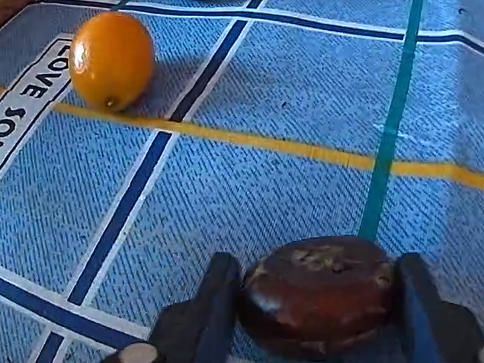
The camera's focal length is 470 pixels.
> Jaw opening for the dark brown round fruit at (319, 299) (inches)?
Just about 1.4in.
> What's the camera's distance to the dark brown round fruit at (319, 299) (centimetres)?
It's 9.8cm away.
